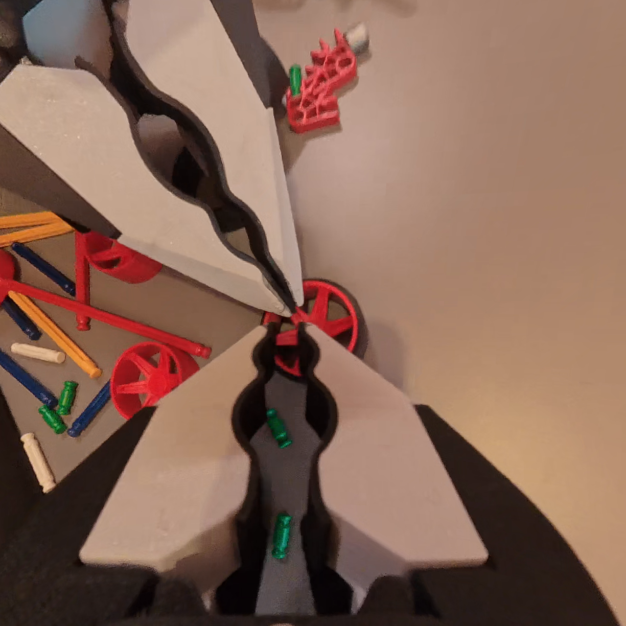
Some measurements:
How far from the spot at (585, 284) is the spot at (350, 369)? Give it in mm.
112 mm
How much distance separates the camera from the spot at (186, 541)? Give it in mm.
60 mm
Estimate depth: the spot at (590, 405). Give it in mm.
154 mm
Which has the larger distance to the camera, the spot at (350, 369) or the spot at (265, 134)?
the spot at (265, 134)
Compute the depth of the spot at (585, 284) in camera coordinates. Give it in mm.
165 mm
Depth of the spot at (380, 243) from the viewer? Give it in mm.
188 mm
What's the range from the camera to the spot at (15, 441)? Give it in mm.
201 mm
